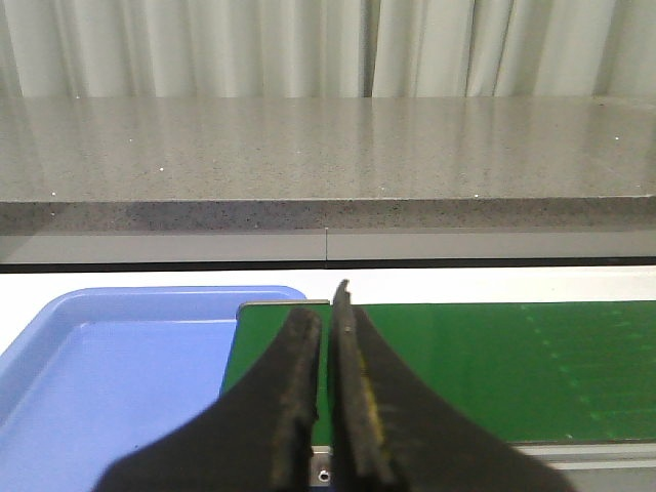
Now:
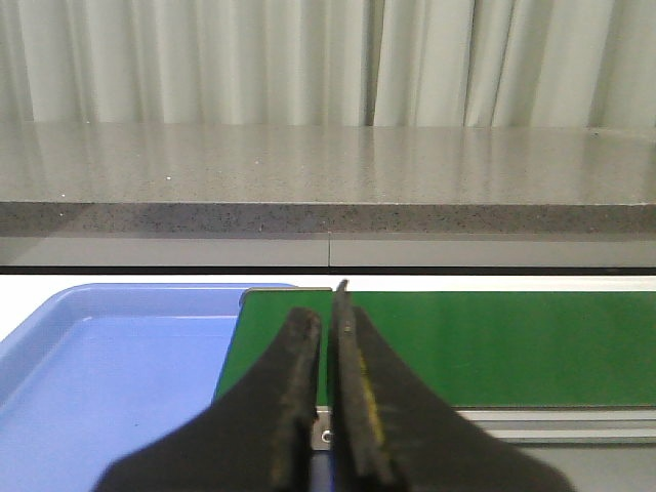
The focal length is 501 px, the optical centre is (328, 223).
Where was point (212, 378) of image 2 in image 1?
[211, 392]
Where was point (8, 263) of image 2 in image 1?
[3, 262]
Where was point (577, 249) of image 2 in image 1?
[578, 241]
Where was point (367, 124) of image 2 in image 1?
[366, 95]
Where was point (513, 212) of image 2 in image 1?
[513, 206]
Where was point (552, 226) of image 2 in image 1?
[554, 219]
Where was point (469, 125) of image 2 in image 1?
[472, 95]
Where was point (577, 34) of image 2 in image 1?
out of view
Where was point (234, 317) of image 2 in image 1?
[232, 322]
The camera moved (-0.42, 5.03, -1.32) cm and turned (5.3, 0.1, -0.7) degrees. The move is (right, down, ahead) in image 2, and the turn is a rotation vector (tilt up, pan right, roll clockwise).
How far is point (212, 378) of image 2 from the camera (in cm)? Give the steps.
In image 1: (211, 392)
Lens distortion: small
Corrected for the turn = (211, 392) rotated by (-5.3, -0.1, 0.7) degrees = (203, 444)
Shift in y = 444 - 378 = 66 px
Pixels from centre = 444 - 223 = 221 px
Depth = (focal length * move down - pixels from centre * move ahead) / shift = (501 * 5.03 - 221 * (-1.32)) / 66 = (2520.03 - (-291.72)) / 66 = 2811.75 / 66 = 42.6 cm
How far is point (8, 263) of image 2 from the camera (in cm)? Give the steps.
In image 1: (3, 262)
Lens distortion: small
Corrected for the turn = (3, 262) rotated by (-5.3, -0.1, 0.7) degrees = (-3, 305)
Shift in y = 305 - 263 = 42 px
Pixels from centre = 305 - 223 = 82 px
Depth = (focal length * move down - pixels from centre * move ahead) / shift = (501 * 5.03 - 82 * (-1.32)) / 42 = (2520.03 - (-108.24)) / 42 = 2628.27 / 42 = 62.6 cm
